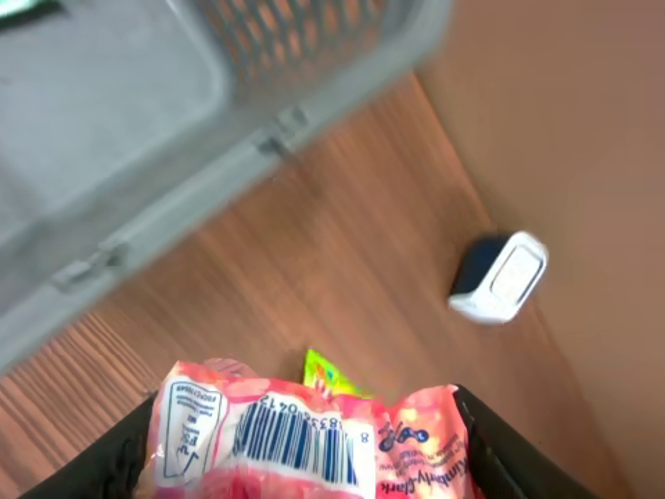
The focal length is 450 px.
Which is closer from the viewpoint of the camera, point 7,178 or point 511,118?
point 7,178

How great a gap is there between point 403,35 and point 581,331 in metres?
0.681

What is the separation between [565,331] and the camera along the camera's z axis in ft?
2.568

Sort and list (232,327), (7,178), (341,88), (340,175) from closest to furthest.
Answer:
(341,88) < (7,178) < (232,327) < (340,175)

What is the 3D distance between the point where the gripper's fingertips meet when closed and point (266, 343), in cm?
42.3

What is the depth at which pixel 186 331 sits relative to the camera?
18.05 inches

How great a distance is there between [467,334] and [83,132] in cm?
56.3

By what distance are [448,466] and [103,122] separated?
16.03 inches

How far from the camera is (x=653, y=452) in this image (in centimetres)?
84.5

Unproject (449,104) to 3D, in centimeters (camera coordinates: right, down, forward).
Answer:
(16.3, -20.3, 63.4)

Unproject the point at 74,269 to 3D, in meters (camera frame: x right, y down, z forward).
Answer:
(-0.098, 0.008, 0.166)

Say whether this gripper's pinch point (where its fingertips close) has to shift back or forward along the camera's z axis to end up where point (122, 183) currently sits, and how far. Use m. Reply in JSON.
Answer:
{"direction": "forward", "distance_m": 0.294}

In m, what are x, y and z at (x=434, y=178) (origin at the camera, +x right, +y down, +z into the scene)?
(0.146, -0.103, 0.653)

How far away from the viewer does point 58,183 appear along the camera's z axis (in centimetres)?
36.6

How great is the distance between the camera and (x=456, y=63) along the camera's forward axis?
1.913 ft

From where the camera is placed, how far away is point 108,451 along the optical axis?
67 mm

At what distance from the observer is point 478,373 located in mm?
691

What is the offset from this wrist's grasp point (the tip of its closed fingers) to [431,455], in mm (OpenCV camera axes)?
(20, -1, -23)

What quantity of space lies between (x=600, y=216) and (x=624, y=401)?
0.411m

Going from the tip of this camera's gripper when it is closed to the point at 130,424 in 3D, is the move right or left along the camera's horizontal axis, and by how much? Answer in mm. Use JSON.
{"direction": "left", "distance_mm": 30}

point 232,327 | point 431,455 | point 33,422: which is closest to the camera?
point 431,455

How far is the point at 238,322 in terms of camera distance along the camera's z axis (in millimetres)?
489

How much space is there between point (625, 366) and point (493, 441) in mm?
828

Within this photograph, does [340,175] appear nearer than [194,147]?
No

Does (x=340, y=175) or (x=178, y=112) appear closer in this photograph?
(x=178, y=112)

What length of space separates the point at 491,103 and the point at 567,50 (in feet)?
0.384

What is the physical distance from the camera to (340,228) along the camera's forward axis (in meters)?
0.564
